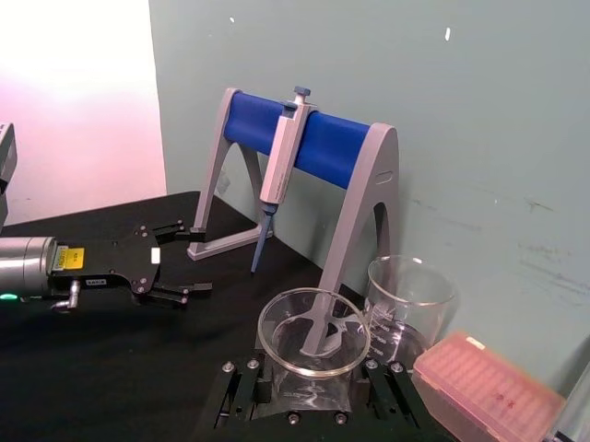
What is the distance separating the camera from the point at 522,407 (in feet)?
1.094

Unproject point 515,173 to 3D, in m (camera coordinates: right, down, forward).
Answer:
(0.217, -0.046, 0.350)

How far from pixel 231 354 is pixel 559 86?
0.425m

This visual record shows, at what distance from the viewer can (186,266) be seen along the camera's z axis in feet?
1.928

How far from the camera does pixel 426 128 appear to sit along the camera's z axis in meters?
0.412

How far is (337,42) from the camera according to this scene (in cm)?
48.1

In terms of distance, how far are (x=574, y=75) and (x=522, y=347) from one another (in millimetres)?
270

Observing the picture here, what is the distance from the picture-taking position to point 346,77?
0.484 metres

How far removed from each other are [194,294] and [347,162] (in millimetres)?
209

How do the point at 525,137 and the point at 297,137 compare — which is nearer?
the point at 525,137

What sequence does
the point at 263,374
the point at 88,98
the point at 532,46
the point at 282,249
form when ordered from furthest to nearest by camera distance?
the point at 88,98 > the point at 282,249 > the point at 532,46 > the point at 263,374

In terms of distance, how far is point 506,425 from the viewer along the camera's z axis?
0.317 meters

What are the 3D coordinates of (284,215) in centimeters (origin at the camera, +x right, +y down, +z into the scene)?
(-1.5, -1.1, 66.8)

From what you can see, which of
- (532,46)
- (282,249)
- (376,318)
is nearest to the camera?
(532,46)

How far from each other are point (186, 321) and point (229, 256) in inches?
6.79

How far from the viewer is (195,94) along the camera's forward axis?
2.720ft

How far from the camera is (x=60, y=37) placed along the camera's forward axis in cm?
81.9

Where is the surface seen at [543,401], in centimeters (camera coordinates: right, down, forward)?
(23.8, 17.2, 34.1)

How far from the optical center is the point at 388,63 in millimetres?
429

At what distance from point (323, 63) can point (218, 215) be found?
386mm

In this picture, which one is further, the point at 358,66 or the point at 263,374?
the point at 358,66

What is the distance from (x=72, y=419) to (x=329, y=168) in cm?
35.7

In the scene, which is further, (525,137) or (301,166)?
(301,166)
